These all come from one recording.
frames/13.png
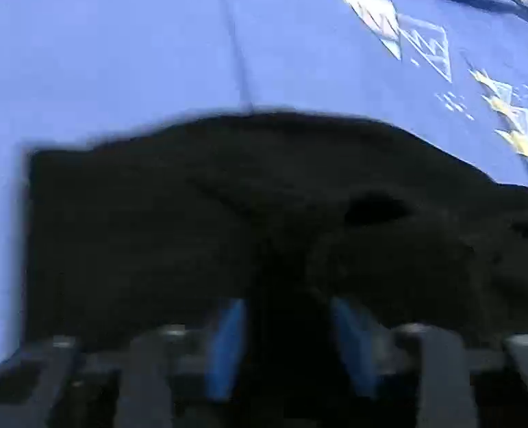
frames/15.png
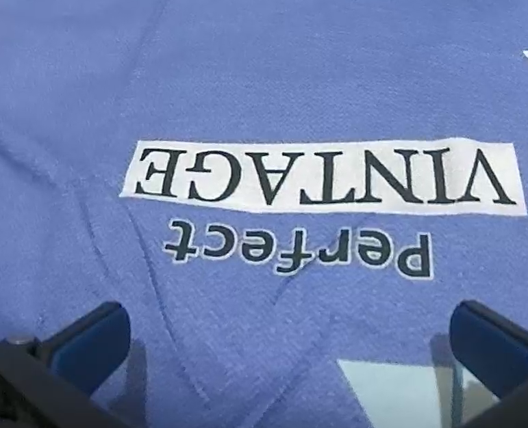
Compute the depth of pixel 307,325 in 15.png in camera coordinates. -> 17.2 centimeters
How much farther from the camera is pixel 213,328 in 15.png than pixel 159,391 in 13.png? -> 9.7 centimeters
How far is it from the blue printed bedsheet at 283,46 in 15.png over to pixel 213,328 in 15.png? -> 15.0 centimeters
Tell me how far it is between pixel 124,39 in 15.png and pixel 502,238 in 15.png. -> 22.4 centimeters
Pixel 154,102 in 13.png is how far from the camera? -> 27.5 centimeters
